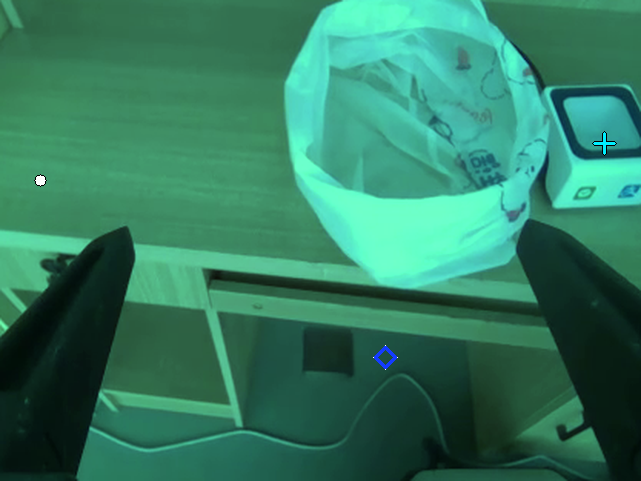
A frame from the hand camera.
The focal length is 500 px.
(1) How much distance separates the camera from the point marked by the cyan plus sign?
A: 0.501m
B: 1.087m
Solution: A: 0.501m
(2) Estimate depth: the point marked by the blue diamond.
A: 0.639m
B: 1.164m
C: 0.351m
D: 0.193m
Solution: B: 1.164m
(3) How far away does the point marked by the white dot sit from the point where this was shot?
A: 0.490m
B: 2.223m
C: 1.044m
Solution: A: 0.490m
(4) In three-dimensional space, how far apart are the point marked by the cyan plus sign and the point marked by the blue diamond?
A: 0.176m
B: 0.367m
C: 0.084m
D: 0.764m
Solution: D: 0.764m
